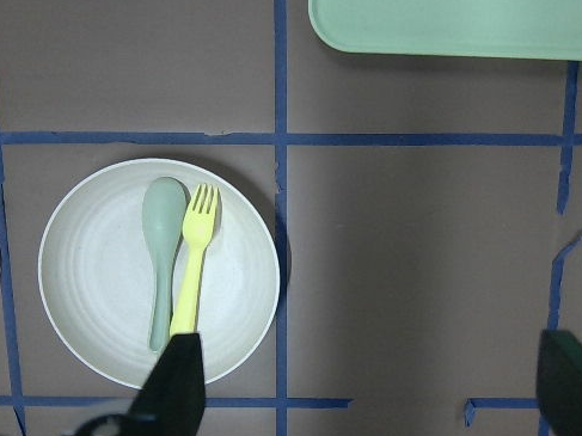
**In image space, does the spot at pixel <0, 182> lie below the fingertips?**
no

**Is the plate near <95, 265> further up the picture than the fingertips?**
yes

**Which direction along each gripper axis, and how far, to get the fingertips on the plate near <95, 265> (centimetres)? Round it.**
left: 22 cm, down: 7 cm and forward: 31 cm

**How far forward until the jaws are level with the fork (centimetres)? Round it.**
30 cm

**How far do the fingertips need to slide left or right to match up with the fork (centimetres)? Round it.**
left: 12 cm

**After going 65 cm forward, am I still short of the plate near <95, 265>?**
no

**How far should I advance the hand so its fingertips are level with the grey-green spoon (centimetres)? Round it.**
29 cm

